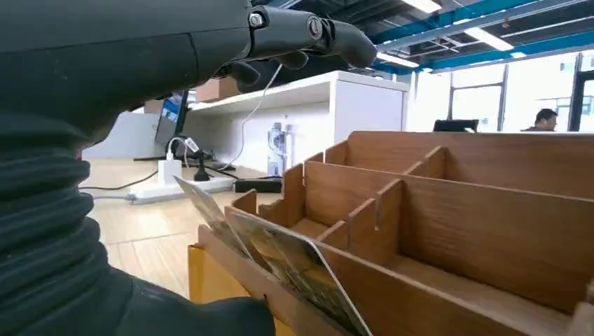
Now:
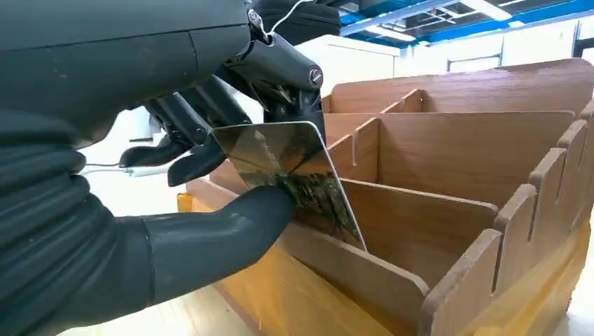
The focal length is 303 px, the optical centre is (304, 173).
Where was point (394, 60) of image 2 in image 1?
[404, 95]
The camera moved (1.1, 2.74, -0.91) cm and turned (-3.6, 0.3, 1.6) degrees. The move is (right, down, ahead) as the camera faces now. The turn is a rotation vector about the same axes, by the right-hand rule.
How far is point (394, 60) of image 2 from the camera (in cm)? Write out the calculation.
Match in image 1: (404, 95)
Lens distortion: small
Corrected for the turn = (404, 95) rotated by (3.6, -0.3, -1.6) degrees = (402, 72)
Shift in y = 72 - 60 = 12 px
Pixels from centre = 72 - 173 = -101 px
Depth = (focal length * move down - pixels from centre * move ahead) / shift = (303 * 2.74 - (-101) * (-0.91)) / 12 = (830.22 - 91.91) / 12 = 738.31 / 12 = 61.5 cm
